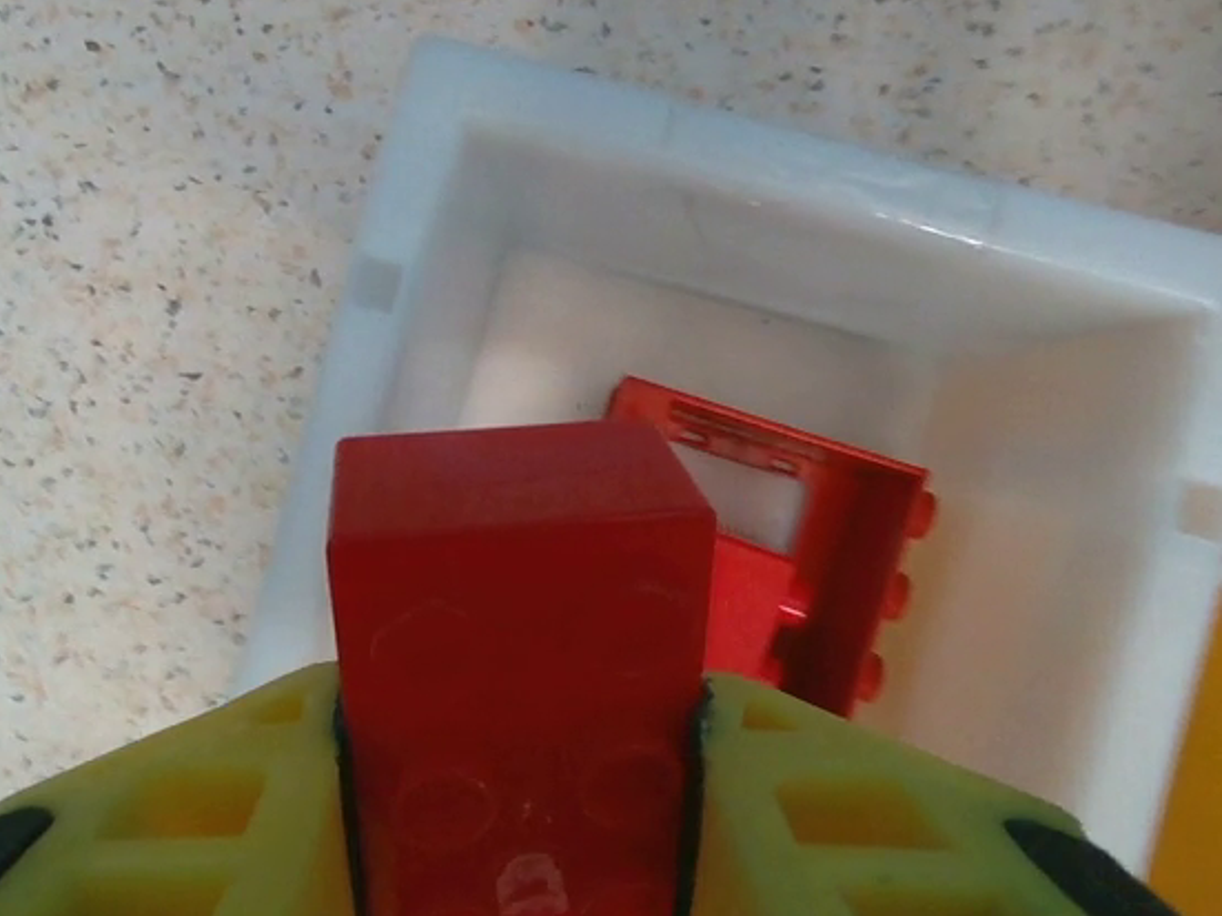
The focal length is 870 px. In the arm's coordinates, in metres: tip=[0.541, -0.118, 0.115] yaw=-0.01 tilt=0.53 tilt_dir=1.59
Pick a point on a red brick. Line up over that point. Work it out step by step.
Red brick: pixel (517, 584)
Going straight down, the gripper lands at: (523, 721)
Error right in the image: about 0.001 m
Error up in the image: about 0.018 m
Image right, in the arm's axes = (cos(yaw), sin(yaw)) = (cos(-0.01), sin(-0.01)) = (1.000, -0.010)
Image up, in the arm's axes = (-sin(yaw), cos(yaw)) = (0.010, 1.000)
Move = error right * image right + error up * image up = 0.001 * (1.000, -0.010) + 0.018 * (0.010, 1.000) = (0.001, 0.018) m
Goal = tip + move = (0.541, -0.118) + (0.001, 0.018) = (0.542, -0.100) m
Distance to move = sqrt(0.001^2 + 0.018^2) = 0.018 m
Lined up to begin with (within 0.02 m)? 0.018 < 0.02, so yes
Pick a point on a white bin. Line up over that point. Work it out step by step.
White bin: pixel (384, 296)
Going straight down, the gripper lands at: (523, 721)
Error right in the image: about -0.019 m
Error up in the image: about 0.050 m
Image right, in the arm's axes = (cos(yaw), sin(yaw)) = (cos(-0.01), sin(-0.01)) = (1.000, -0.010)
Image up, in the arm's axes = (-sin(yaw), cos(yaw)) = (0.010, 1.000)
Move = error right * image right + error up * image up = -0.019 * (1.000, -0.010) + 0.050 * (0.010, 1.000) = (-0.018, 0.050) m
Goal = tip + move = (0.541, -0.118) + (-0.018, 0.050) = (0.523, -0.068) m
Distance to move = sqrt((-0.018)^2 + 0.050^2) = 0.053 m
Lined up to begin with (within 0.02 m)? 0.053 >= 0.02, so no
